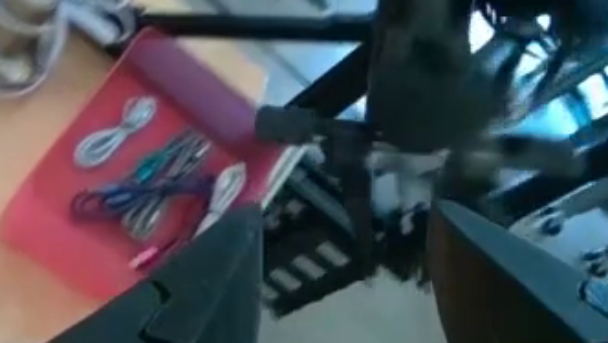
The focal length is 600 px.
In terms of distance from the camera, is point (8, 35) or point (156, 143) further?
point (156, 143)

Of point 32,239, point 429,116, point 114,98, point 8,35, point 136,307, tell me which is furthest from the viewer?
point 114,98

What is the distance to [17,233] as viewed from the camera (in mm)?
431

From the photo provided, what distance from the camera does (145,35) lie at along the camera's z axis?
58.2 centimetres

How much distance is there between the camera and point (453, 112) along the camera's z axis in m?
0.329

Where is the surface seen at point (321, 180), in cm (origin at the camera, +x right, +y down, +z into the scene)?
(2.2, 1.0, 76.9)

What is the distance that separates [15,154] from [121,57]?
12.9 cm

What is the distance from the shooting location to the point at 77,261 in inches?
17.16

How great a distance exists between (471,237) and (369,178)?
270 millimetres

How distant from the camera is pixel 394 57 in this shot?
33.2 cm

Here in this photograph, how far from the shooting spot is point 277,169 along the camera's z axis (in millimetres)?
625

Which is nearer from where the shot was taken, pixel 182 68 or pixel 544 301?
pixel 544 301

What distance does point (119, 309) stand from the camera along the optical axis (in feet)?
0.221

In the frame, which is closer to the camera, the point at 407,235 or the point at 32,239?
the point at 32,239

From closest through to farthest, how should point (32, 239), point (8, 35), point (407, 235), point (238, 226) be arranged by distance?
point (238, 226)
point (32, 239)
point (8, 35)
point (407, 235)

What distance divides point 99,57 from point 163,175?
14.8 cm

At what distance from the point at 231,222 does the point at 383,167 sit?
26.9 centimetres

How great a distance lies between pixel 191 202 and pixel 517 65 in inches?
14.04

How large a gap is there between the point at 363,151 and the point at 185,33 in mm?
313

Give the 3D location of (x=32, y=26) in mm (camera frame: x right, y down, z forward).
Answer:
(-229, -122, 484)

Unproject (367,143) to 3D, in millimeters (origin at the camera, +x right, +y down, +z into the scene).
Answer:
(37, -17, 349)

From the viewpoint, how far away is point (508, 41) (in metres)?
0.327

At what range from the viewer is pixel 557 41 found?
1.050 feet
